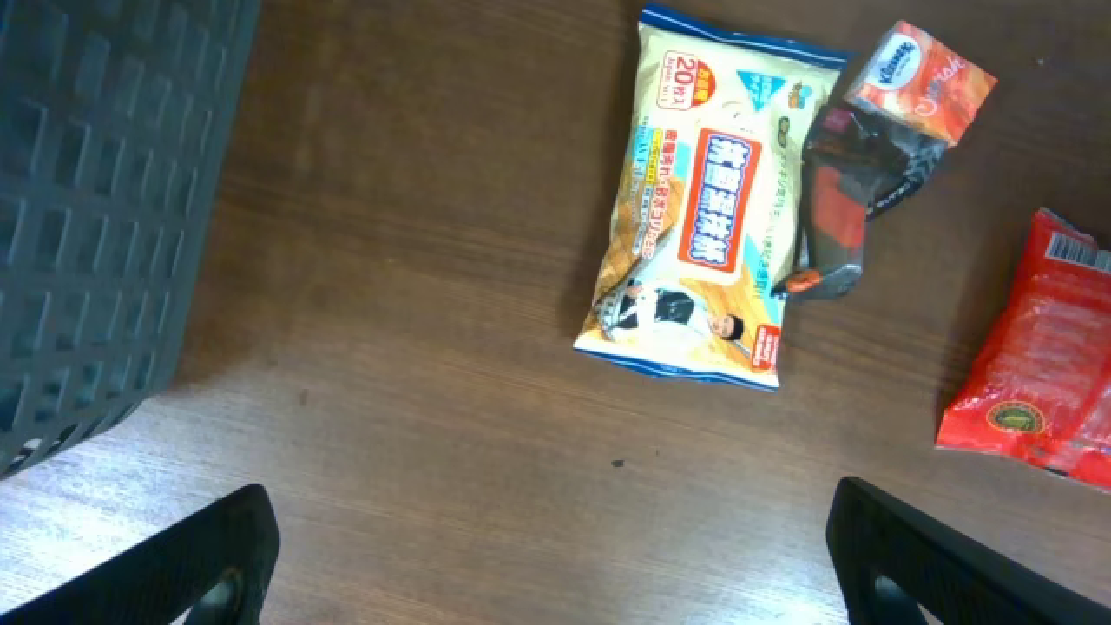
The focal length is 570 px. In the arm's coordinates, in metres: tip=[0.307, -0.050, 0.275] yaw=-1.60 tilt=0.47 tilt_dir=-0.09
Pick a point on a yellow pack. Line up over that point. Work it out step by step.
Yellow pack: pixel (684, 320)
Going straight down, the gripper lands at: (542, 368)
Error right in the picture ≈ 0.088 m
Error up in the picture ≈ 0.034 m
Picture right, in the arm's axes = (cos(yaw), sin(yaw)) = (cos(-1.60), sin(-1.60)) = (-0.029, -1.000)
Picture up, in the arm's axes = (-sin(yaw), cos(yaw)) = (1.000, -0.029)
Move = error right × picture right + error up × picture up = 0.088 × (-0.029, -1.000) + 0.034 × (1.000, -0.029) = (0.031, -0.089) m
Target = tip + move = (0.307, -0.050) + (0.031, -0.089) = (0.338, -0.139) m
Distance to move = √(0.031² + (-0.089)²) = 0.094 m
Lined up before moving (within 0.02 m)? 0.094 ≥ 0.02, so no
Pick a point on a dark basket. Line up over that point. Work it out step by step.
Dark basket: pixel (122, 68)
Going straight down, the gripper lands at: (542, 368)
Error right in the picture ≈ -0.191 m
Error up in the picture ≈ 0.143 m
Picture right, in the arm's axes = (cos(yaw), sin(yaw)) = (cos(-1.60), sin(-1.60)) = (-0.029, -1.000)
Picture up, in the arm's axes = (-sin(yaw), cos(yaw)) = (1.000, -0.029)
Move = error right × picture right + error up × picture up = -0.191 × (-0.029, -1.000) + 0.143 × (1.000, -0.029) = (0.149, 0.187) m
Target = tip + move = (0.307, -0.050) + (0.149, 0.187) = (0.456, 0.137) m
Distance to move = √(0.149² + 0.187²) = 0.239 m
Lined up before moving (within 0.02 m)? 0.239 ≥ 0.02, so no
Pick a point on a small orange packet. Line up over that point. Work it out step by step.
Small orange packet: pixel (920, 85)
Going straight down, the gripper lands at: (542, 368)
Error right in the picture ≈ 0.242 m
Error up in the picture ≈ 0.187 m
Picture right, in the arm's axes = (cos(yaw), sin(yaw)) = (cos(-1.60), sin(-1.60)) = (-0.029, -1.000)
Picture up, in the arm's axes = (-sin(yaw), cos(yaw)) = (1.000, -0.029)
Move = error right × picture right + error up × picture up = 0.242 × (-0.029, -1.000) + 0.187 × (1.000, -0.029) = (0.180, -0.247) m
Target = tip + move = (0.307, -0.050) + (0.180, -0.247) = (0.487, -0.297) m
Distance to move = √(0.180² + (-0.247)²) = 0.306 m
Lined up before moving (within 0.02 m)? 0.306 ≥ 0.02, so no
